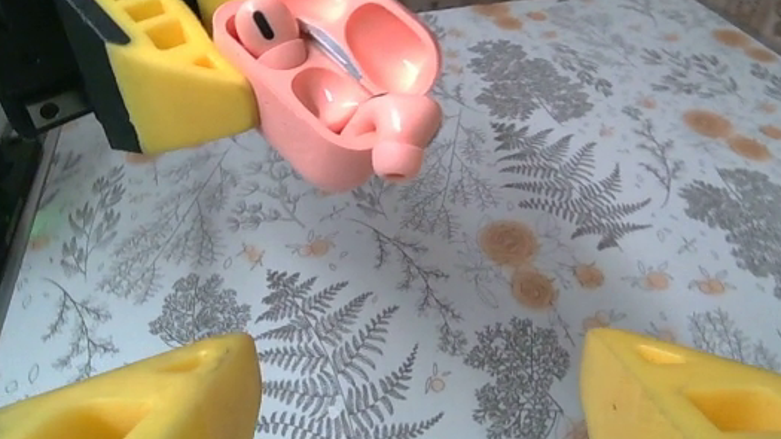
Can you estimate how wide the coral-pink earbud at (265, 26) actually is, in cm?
2cm.
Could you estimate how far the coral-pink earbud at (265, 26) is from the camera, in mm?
148mm.
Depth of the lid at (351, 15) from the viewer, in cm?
15cm.
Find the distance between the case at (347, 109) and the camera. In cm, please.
15cm.
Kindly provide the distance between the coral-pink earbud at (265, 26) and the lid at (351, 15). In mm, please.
22mm.
